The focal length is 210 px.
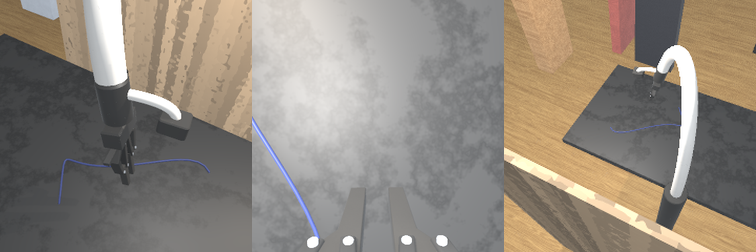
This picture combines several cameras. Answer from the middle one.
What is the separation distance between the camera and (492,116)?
249 mm

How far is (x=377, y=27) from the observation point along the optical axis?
9.05 inches

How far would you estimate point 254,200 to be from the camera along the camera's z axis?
22.2 centimetres

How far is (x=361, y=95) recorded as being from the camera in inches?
9.09

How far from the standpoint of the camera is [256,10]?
0.216 metres

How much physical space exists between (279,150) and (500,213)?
27.3cm

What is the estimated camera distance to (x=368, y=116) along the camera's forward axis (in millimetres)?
233

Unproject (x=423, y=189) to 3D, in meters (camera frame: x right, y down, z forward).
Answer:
(0.054, 0.075, 0.243)

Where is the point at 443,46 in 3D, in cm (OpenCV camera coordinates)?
(7.6, -9.2, 23.9)

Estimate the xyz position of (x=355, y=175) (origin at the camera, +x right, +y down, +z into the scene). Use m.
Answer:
(-0.025, 0.056, 0.234)

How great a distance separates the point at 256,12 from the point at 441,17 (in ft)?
0.660

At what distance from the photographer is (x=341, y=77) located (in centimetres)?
22.8

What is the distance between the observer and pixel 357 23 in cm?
22.7

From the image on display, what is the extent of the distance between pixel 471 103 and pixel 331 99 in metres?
0.163

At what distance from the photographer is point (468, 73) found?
0.800 ft
